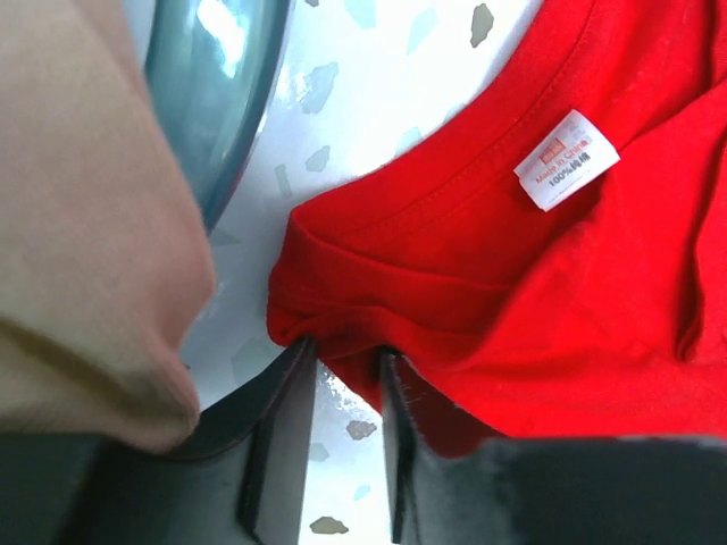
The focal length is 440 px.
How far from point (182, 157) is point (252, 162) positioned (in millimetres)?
20

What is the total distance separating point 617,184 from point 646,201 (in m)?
0.014

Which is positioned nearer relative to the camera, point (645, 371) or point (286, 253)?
point (286, 253)

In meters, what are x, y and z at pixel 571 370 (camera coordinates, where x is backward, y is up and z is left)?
(-0.161, -0.035, -0.073)

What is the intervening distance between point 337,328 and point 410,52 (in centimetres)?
9.0

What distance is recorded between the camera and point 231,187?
0.444 feet

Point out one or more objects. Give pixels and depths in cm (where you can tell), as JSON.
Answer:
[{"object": "tan shirt", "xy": [80, 228]}, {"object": "white label", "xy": [565, 160], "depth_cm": 13.2}]

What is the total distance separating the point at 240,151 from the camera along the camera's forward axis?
0.437 feet

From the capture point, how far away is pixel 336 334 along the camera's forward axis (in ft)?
0.485

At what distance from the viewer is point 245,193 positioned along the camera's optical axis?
13.8 cm

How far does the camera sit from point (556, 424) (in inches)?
6.73

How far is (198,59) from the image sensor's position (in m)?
0.124

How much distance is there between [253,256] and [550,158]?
0.320 feet

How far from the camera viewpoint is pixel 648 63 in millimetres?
140

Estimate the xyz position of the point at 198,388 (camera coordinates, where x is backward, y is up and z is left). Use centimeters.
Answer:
(-15.1, -3.9, 5.9)

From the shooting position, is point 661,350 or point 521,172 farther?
point 661,350

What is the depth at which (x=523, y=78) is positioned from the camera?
139mm

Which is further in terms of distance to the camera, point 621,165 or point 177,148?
point 621,165
